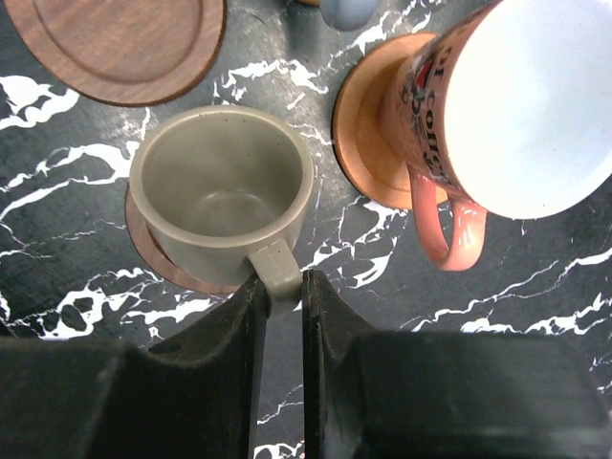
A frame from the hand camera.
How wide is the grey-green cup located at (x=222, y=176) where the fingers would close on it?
6.1 centimeters wide.
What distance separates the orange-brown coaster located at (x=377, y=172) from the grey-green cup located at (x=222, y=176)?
Best guess: 8.1 centimeters.
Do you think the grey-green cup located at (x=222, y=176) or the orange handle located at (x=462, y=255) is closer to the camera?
The orange handle, it seems.
